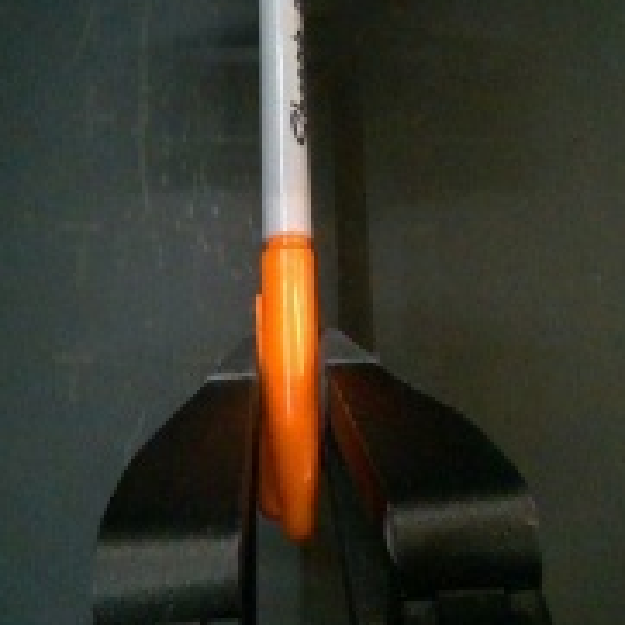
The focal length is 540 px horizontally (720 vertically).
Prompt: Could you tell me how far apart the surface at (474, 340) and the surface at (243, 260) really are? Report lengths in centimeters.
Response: 7.6

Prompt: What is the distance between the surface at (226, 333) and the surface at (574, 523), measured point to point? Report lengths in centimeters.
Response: 11.4

